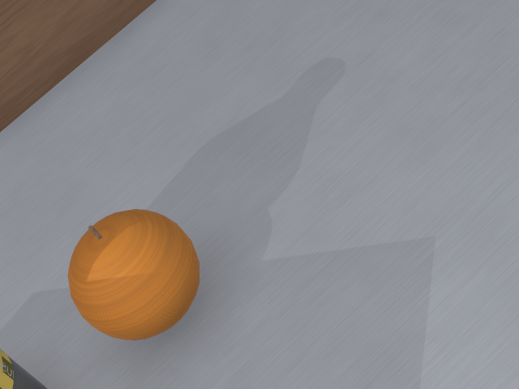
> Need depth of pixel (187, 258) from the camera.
52 centimeters from the camera.
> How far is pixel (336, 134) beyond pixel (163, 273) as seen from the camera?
Depth difference is 9 centimeters.
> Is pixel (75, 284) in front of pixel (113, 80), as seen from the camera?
yes
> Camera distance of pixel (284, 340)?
It's roughly 49 centimeters from the lens.
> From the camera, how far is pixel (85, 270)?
Roughly 51 centimeters.
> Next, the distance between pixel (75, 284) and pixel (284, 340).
roughly 12 centimeters
